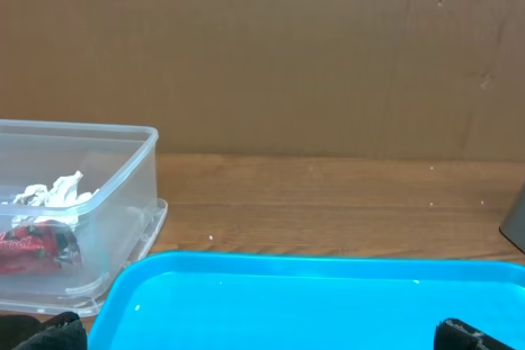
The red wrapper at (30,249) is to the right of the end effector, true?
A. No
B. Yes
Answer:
A
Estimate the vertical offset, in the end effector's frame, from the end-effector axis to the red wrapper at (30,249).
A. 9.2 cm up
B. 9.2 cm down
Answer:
B
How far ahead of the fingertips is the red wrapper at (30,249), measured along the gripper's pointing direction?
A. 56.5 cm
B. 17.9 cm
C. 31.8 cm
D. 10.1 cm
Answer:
B
